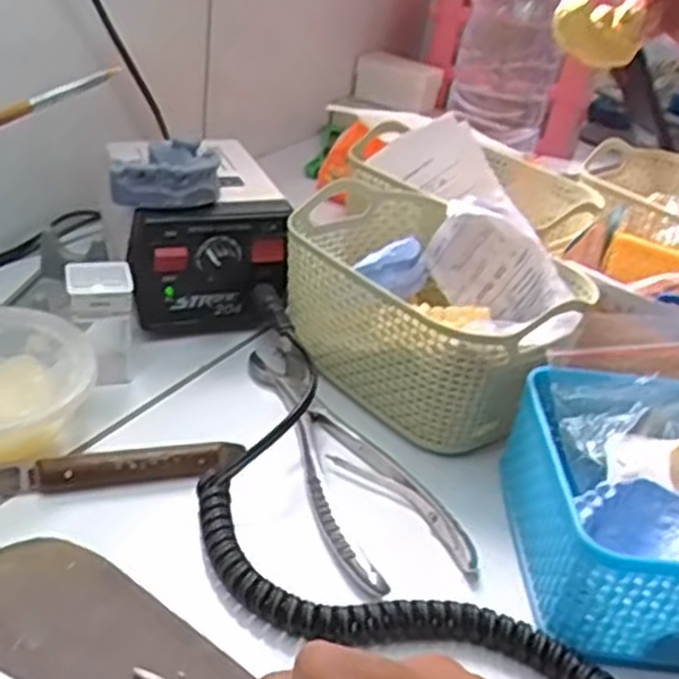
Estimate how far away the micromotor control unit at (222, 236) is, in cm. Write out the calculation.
Edge pixels: (216, 142), (216, 332)
Physical size ≈ 12.5 cm
Size in pixels = 332 − 142 = 190 px
Focal length ≈ 830 px
Depth = focal length × physical size ÷ size in pixels = 830 × 12.5 ÷ 190 = 54.6 cm
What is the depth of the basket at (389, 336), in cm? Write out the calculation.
Edge pixels: (288, 220), (527, 376)
Physical size ≈ 16.8 cm
Size in pixels = √((527 − 288)² + (376 − 220)²) = 285 px
Depth = focal length × physical size ÷ size in pixels = 830 × 16.8 ÷ 285 = 48.9 cm
